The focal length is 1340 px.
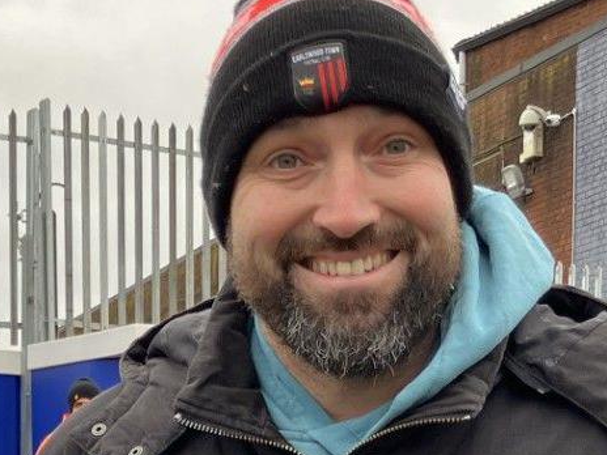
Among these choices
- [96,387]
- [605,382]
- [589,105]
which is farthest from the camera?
[589,105]

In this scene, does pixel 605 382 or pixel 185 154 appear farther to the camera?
pixel 185 154

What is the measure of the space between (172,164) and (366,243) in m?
8.44

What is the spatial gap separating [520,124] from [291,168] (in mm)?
17758

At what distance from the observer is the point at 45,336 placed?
32.3ft

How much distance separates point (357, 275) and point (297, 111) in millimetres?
254

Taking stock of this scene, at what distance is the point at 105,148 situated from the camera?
10089mm

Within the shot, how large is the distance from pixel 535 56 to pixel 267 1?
17.5 m

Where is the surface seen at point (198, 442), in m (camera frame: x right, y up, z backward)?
(-0.16, -0.32, -1.99)

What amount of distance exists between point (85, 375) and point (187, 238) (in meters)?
1.45

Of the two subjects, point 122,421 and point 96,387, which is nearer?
point 122,421

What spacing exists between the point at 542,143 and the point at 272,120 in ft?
55.7

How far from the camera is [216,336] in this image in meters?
2.10

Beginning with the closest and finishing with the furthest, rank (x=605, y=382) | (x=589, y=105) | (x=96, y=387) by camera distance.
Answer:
1. (x=605, y=382)
2. (x=96, y=387)
3. (x=589, y=105)

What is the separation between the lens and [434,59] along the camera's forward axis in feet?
6.64

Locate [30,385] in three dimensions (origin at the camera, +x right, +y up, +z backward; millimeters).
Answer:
(-1981, -1145, -9758)

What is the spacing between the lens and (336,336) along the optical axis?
6.25 feet

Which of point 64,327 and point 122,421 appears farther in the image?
point 64,327

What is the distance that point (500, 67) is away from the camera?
22.7 meters

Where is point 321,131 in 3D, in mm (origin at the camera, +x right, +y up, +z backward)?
(26, 140, -1948)

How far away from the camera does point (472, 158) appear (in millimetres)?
2081

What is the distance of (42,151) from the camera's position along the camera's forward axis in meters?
9.91

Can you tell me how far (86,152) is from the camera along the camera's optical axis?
1006 centimetres
